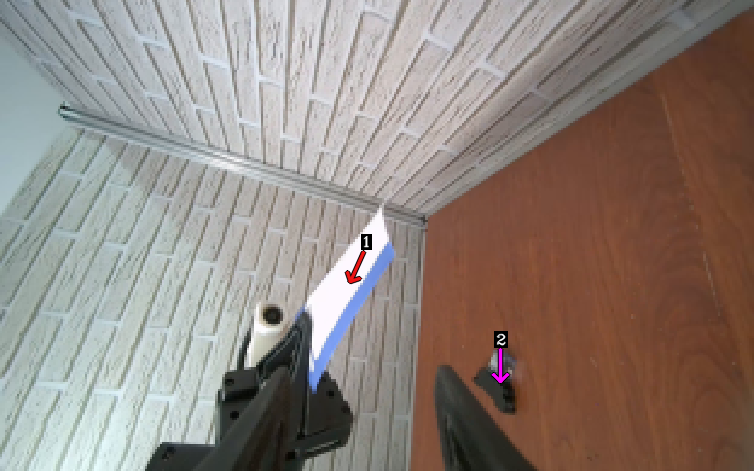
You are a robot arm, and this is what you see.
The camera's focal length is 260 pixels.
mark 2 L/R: right
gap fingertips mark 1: 2.7 inches
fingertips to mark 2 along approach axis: 7.6 inches
